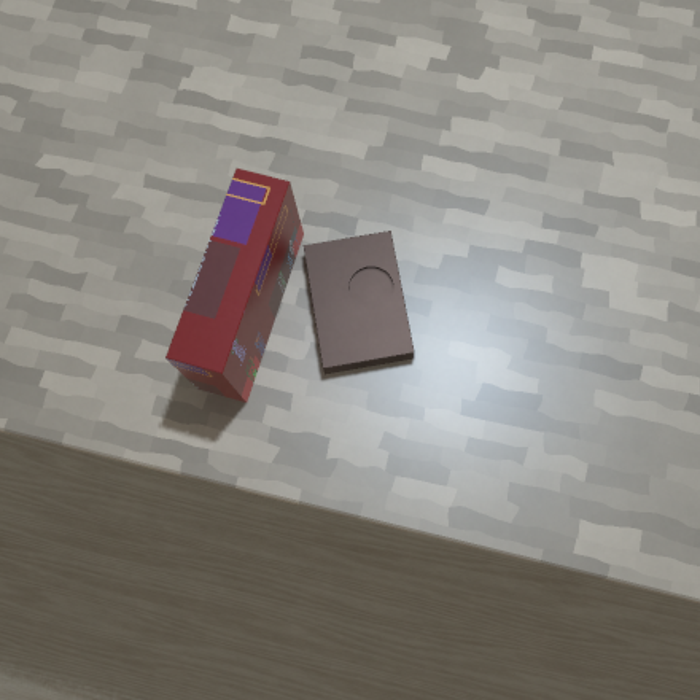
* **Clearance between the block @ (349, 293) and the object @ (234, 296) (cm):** 0.7
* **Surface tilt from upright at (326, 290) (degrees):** 90
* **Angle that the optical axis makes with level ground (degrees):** 75
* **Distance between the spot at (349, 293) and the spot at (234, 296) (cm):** 11.7
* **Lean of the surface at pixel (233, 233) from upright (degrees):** 90
